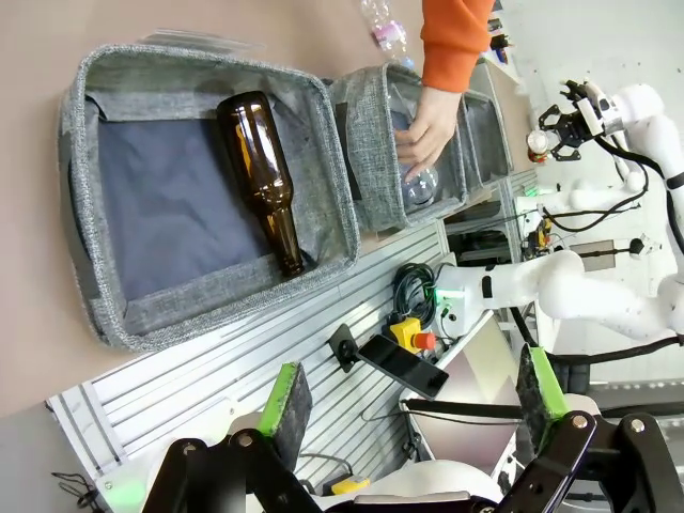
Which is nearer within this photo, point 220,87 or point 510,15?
point 220,87

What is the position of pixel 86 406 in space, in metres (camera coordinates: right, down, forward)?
(-0.304, 0.171, 0.367)

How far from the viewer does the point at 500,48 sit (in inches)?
71.55

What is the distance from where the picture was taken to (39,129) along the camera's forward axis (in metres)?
0.24

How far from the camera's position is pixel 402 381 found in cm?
62.9

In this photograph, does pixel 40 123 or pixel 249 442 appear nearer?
pixel 249 442

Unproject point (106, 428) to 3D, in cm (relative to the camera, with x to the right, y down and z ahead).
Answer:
(-28.9, 20.3, 38.2)

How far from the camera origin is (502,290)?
2.963 ft

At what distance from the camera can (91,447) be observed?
36.1 cm

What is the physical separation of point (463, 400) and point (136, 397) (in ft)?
2.64

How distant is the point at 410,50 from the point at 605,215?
1.59m

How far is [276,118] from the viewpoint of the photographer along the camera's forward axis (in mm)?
428

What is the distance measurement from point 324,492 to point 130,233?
59.9 cm

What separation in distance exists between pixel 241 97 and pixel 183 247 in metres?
0.16

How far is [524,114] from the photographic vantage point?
2.04 meters

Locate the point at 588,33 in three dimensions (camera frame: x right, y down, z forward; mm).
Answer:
(2127, -1974, 2434)

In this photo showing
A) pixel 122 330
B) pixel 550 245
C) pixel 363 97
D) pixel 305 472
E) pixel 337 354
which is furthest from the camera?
pixel 550 245

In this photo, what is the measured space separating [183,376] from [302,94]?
0.39m

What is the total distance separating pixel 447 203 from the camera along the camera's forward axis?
2.183ft

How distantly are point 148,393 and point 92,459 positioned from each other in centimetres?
11.8

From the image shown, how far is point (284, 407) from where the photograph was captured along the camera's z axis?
0.363 feet

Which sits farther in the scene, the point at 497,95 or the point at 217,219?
the point at 497,95

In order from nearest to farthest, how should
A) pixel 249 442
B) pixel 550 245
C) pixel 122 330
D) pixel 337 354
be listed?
pixel 249 442 < pixel 122 330 < pixel 337 354 < pixel 550 245
